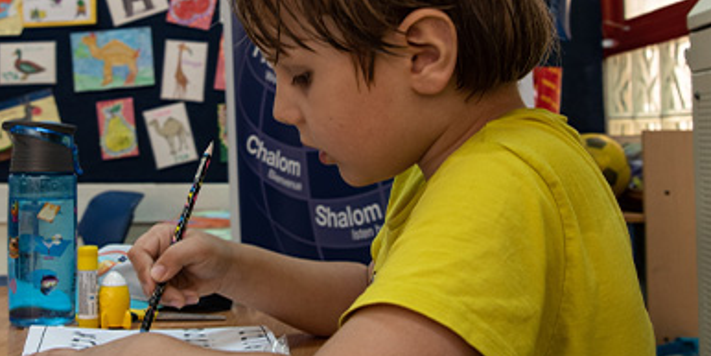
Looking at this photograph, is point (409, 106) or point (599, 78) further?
point (599, 78)

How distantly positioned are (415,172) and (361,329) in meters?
0.38

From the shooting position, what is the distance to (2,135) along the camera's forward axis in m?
3.04

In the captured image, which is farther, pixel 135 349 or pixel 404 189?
pixel 404 189

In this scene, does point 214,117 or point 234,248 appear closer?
point 234,248

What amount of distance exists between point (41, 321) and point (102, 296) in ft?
0.32

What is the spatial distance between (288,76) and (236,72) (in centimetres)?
69

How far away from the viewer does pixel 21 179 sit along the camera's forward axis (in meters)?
0.96

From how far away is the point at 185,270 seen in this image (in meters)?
0.90

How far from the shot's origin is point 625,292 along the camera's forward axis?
2.05 feet

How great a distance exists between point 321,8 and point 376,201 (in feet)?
2.31

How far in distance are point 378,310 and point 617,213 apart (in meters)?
0.25

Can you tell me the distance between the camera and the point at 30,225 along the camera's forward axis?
957 millimetres

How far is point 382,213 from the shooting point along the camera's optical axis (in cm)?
130

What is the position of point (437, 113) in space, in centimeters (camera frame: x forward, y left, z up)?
(67, -6, 5)

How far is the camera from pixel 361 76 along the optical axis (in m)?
0.64

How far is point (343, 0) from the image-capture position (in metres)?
0.61

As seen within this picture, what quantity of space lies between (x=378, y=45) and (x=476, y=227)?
165 mm

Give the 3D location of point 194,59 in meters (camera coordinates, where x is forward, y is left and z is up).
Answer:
(3.09, 0.61, 0.45)

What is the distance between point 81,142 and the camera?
3.07 m

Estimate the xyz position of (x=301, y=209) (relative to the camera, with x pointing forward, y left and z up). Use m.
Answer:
(1.32, 0.09, -0.05)

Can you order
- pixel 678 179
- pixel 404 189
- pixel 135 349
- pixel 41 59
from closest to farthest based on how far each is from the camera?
pixel 135 349 → pixel 404 189 → pixel 678 179 → pixel 41 59

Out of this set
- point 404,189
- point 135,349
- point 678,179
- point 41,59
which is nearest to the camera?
point 135,349
